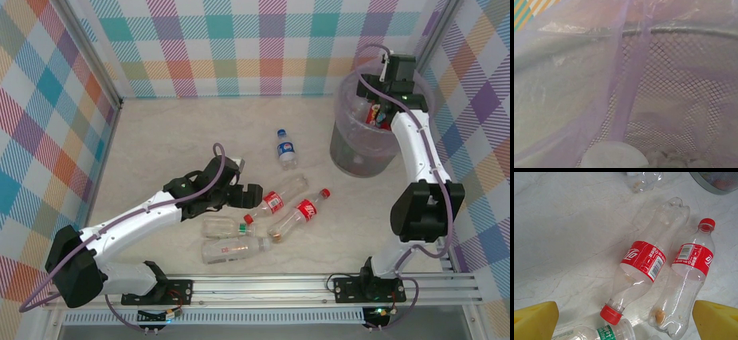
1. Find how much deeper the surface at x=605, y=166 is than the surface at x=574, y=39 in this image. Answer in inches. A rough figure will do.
3 inches
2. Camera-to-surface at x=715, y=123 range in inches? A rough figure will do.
7 inches
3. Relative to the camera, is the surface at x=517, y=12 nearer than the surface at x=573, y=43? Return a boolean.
false
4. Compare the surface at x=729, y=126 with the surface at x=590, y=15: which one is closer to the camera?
the surface at x=590, y=15
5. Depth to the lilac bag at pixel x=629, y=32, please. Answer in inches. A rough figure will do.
5 inches
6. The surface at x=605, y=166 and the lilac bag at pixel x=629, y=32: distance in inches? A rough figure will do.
4 inches
